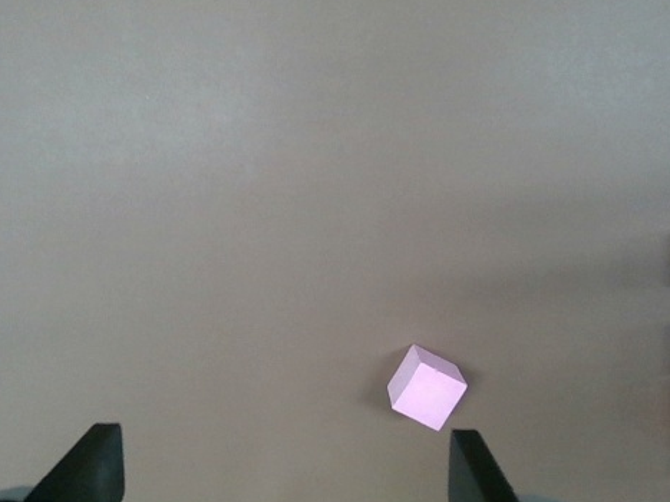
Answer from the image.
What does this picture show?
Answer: A small pink cube rests on a plain greyish-brown surface, with the two dark fingers of a gripper at the bottom edge.
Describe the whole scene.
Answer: The camera looks at a plain, greyish-brown surface with soft patches of light and shadow. A single light pink cube sits on it toward the lower right, near the right one of two dark gripper fingers that poke in from the bottom edge. The rest of the surface is mostly empty.
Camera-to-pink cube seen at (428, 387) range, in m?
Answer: Estimated at 0.609 m.
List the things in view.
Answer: A pink cube, two dark gripper fingers and a plain greyish-brown surface.
